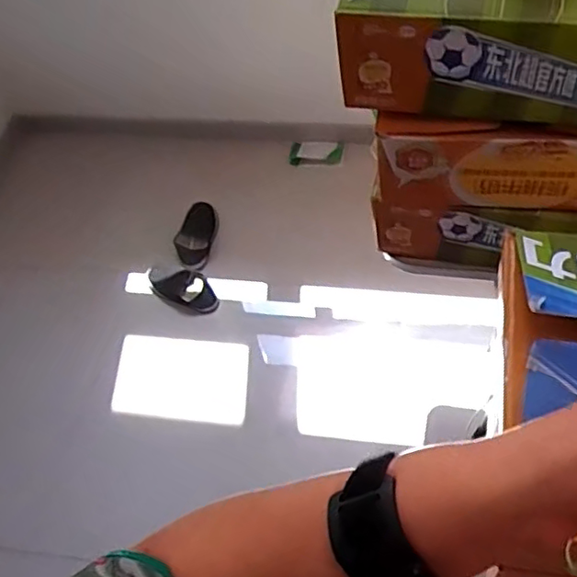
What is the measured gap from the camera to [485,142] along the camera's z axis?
2.093ft

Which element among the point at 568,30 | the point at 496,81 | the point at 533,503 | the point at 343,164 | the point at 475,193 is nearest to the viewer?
the point at 533,503

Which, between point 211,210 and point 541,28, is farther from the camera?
point 211,210

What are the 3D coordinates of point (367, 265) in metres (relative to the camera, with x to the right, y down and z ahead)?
(0.268, -0.078, 2.056)

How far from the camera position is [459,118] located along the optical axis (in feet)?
2.078

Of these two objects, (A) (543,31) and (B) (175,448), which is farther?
(B) (175,448)

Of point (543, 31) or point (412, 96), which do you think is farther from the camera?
point (412, 96)

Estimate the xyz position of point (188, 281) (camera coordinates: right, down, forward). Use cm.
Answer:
(-27.7, -1.8, 176.3)

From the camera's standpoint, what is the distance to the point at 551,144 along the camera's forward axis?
621 millimetres

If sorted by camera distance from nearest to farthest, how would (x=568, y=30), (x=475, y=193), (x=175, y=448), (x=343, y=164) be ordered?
(x=568, y=30) → (x=475, y=193) → (x=175, y=448) → (x=343, y=164)

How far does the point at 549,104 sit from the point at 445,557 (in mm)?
480

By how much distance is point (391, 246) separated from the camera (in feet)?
2.697

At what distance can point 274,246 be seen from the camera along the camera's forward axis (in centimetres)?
196.2

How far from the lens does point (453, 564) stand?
272 millimetres

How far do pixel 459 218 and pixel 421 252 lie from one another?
8.9 cm

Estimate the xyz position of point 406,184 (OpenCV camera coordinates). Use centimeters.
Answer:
(13.9, -12.1, 71.2)

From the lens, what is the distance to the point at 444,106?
2.061 ft

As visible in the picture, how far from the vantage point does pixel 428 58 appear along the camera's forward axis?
23.32 inches

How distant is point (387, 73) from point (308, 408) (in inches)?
44.70

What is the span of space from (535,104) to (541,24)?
0.079 metres

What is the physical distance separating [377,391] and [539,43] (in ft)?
4.172

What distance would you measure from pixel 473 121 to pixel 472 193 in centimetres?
10.0

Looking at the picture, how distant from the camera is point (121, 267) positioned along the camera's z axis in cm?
212.7
